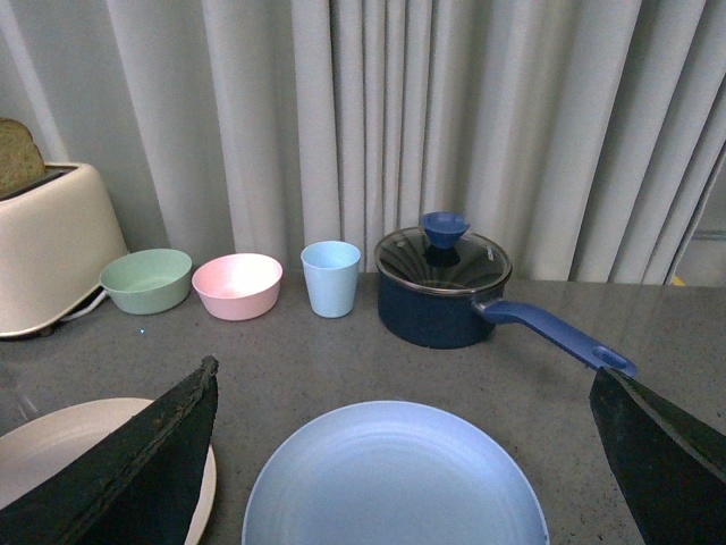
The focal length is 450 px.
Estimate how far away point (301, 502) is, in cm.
35.7
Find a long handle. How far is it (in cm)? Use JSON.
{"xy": [568, 337], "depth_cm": 40.8}
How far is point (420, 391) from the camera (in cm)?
48.3
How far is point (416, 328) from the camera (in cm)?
53.5
